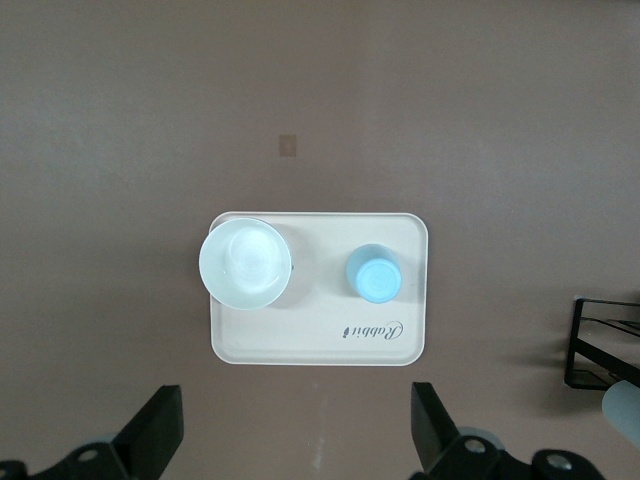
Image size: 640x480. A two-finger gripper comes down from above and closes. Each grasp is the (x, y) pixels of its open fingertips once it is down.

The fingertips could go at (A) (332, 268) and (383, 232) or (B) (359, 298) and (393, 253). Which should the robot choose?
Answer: B

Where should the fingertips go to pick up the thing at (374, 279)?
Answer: [[347, 291], [400, 256]]

